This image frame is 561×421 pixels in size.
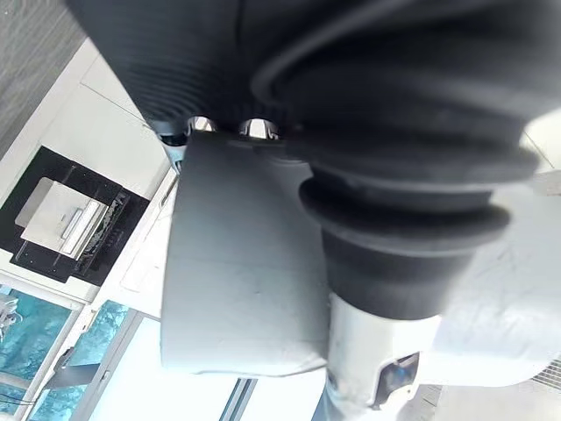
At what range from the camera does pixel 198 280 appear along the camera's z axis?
0.075m

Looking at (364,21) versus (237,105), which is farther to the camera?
(237,105)

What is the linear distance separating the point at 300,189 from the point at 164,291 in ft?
0.154

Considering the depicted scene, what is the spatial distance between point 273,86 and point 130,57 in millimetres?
35

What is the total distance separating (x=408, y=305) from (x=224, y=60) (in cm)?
7.1

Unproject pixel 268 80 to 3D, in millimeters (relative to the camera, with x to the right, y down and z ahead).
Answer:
(-5, -31, 61)

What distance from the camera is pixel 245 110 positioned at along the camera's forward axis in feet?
0.272

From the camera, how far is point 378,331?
0.064 m

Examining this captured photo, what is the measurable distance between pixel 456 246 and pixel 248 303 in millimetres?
55

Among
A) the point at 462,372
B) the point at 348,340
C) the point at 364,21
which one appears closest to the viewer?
the point at 364,21

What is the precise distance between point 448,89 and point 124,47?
0.068 m

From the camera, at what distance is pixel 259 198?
0.267 ft

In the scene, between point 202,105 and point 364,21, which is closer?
point 364,21

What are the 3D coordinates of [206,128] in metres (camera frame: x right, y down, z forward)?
(-0.030, -0.033, 0.097)

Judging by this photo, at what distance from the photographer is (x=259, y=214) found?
80 mm

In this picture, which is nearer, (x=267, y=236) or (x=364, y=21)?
(x=364, y=21)

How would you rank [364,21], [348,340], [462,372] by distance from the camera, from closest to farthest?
[364,21] < [348,340] < [462,372]

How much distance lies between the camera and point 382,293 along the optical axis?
2.40 inches

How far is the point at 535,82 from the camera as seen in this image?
1.79 inches

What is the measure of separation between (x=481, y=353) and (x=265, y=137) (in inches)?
4.13

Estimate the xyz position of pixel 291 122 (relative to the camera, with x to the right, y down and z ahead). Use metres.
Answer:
(0.001, -0.023, 0.065)

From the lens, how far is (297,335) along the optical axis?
79mm

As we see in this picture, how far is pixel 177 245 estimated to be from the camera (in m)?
0.074
